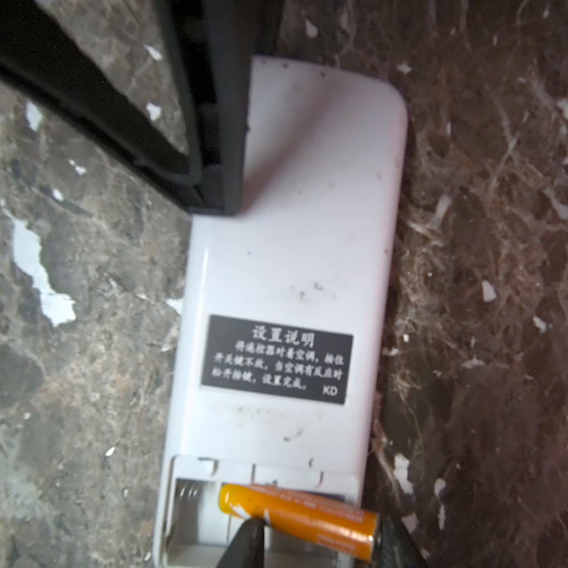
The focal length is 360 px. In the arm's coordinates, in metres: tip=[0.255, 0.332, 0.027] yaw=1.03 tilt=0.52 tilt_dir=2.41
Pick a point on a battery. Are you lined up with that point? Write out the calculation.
Battery: at (298, 512)
Going straight down, the gripper lands at: (313, 537)
Offset right in the picture ≈ -0.005 m
Offset up in the picture ≈ 0.008 m
Picture right, in the arm's axes = (cos(yaw), sin(yaw)) = (cos(1.03), sin(1.03)) = (0.515, 0.857)
Picture up, in the arm's axes = (-sin(yaw), cos(yaw)) = (-0.857, 0.515)
Move = offset right × picture right + offset up × picture up = -0.005 × (0.515, 0.857) + 0.008 × (-0.857, 0.515) = (-0.009, 0.000) m
New position = tip + move = (0.255, 0.332) + (-0.009, 0.000) = (0.246, 0.332) m
Distance to move = √((-0.009)² + 0.000²) = 0.009 m
Lined up (within 0.02 m)? 0.009 < 0.02, so yes
